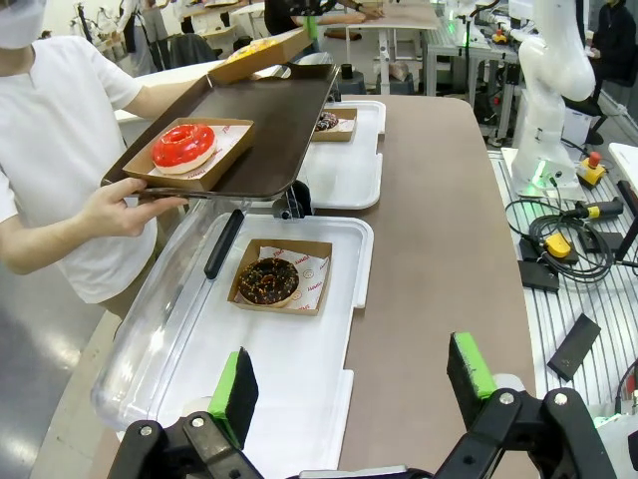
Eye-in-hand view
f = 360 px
Along the camera's viewing axis, the chocolate donut @ (269, 281) is 547mm out.
The real-world width of the chocolate donut @ (269, 281) is close to 90mm.
Measured from the camera, the white tray @ (342, 172) is 752mm away.
